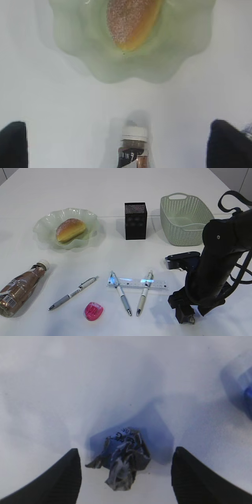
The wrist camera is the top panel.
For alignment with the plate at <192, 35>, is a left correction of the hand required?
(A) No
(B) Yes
(A) No
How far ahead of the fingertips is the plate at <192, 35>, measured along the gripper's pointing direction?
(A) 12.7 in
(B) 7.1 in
(A) 12.7 in
